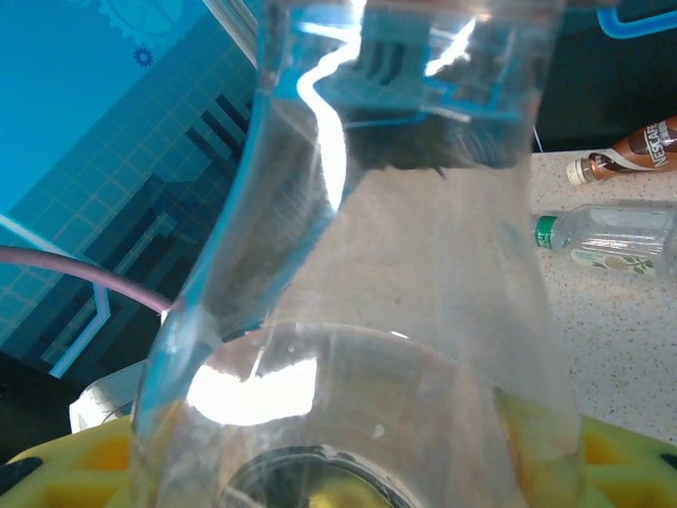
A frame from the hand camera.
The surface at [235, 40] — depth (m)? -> 0.765
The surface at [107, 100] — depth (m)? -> 0.652
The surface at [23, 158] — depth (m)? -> 0.594
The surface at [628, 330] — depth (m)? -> 0.403
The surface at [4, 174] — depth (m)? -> 0.583
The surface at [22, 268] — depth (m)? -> 0.608
